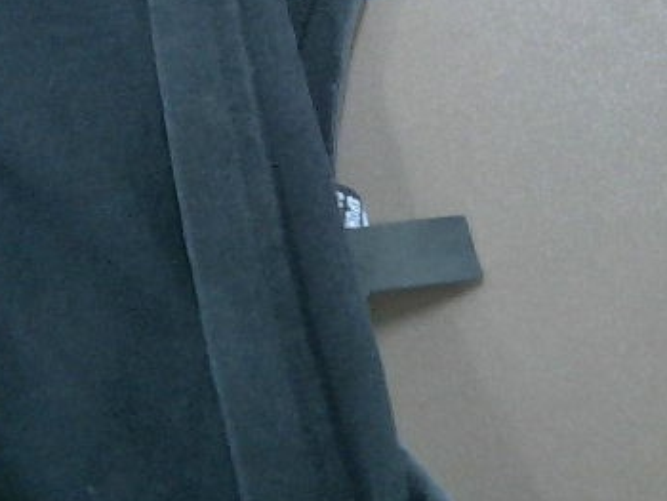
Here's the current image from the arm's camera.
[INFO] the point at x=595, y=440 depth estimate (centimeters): 18.0
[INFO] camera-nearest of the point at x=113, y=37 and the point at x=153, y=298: point at x=153, y=298
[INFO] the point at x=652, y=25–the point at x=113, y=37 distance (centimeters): 13.3
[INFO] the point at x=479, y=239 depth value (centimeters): 19.8
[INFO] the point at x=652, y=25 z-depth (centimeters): 21.0
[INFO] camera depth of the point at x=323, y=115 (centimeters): 20.1
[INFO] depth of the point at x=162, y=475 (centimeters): 17.7
